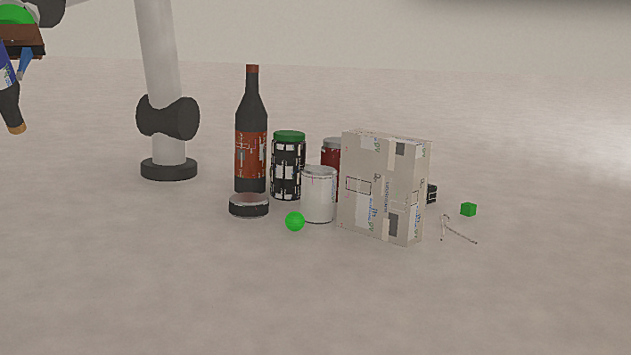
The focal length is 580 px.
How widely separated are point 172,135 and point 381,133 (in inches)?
22.49

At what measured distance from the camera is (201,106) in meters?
2.722

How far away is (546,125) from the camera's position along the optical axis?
269.8 centimetres

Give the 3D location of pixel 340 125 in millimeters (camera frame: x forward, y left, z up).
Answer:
(2408, -105, 217)

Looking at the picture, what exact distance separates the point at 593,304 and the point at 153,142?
3.470 feet

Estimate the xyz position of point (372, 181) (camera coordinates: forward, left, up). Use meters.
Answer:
(1.118, -0.109, -0.008)

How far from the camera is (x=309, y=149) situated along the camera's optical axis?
1914 mm

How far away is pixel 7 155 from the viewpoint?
1.635 m

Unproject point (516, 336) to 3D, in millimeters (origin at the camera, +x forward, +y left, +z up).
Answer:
(790, -275, -218)

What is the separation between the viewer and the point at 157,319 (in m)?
0.793

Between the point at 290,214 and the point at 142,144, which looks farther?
the point at 142,144

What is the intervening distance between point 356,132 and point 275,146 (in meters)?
0.251

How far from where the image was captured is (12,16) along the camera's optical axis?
3.418 ft

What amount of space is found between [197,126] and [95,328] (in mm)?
814

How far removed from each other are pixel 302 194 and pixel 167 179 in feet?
1.391

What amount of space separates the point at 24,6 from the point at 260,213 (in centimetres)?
58.8

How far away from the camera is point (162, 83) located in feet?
4.598

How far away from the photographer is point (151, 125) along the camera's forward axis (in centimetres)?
144.4

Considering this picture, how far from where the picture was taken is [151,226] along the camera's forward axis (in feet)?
3.753
